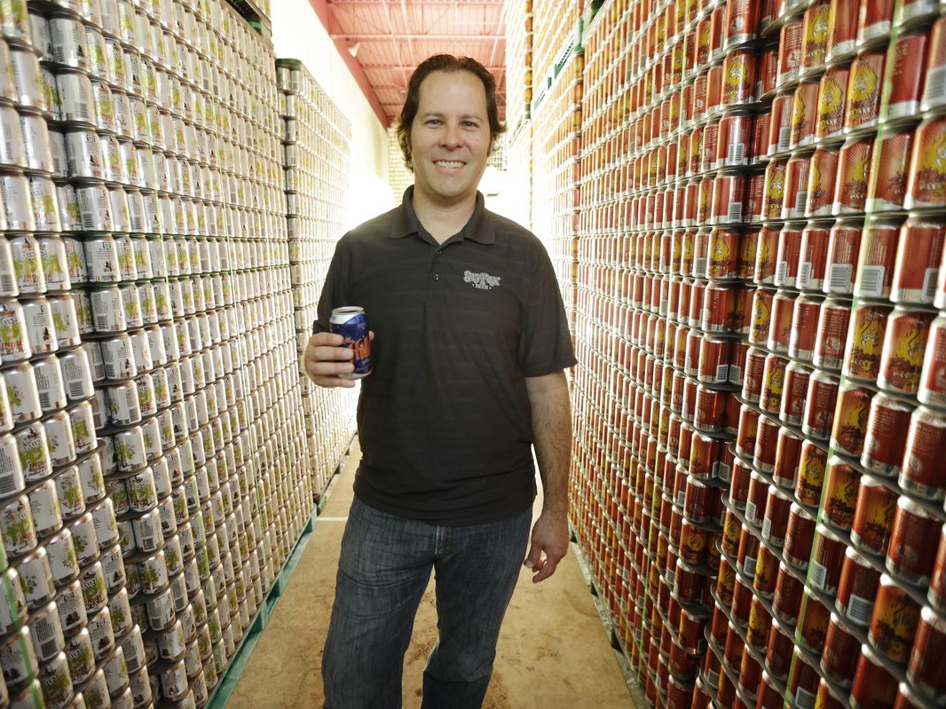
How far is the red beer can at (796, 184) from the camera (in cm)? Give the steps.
Endpoints: (798, 156), (793, 218)
True size ~ 13.0 cm
Size in the image = sqrt((798 - 793)**2 + (218 - 156)**2) = 62 px
Focal length ~ 540 px
Distance from the camera = focal length * true size / size in the image = 540 * 13.0 / 62 = 113.2 cm
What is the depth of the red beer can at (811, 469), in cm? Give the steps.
Endpoints: (816, 443), (804, 505)
True size ~ 12.6 cm
Size in the image = sqrt((816 - 804)**2 + (505 - 443)**2) = 63 px
Distance from the camera = focal length * true size / size in the image = 540 * 12.6 / 63 = 108.0 cm
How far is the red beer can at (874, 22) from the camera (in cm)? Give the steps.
Endpoints: (861, 0), (861, 44)
True size ~ 7.6 cm
Size in the image = 44 - 0 = 44 px
Distance from the camera = focal length * true size / size in the image = 540 * 7.6 / 44 = 93.3 cm
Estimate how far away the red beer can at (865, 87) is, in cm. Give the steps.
Endpoints: (869, 51), (859, 129)
True size ~ 13.6 cm
Size in the image = sqrt((869 - 859)**2 + (129 - 51)**2) = 79 px
Distance from the camera = focal length * true size / size in the image = 540 * 13.6 / 79 = 93.0 cm
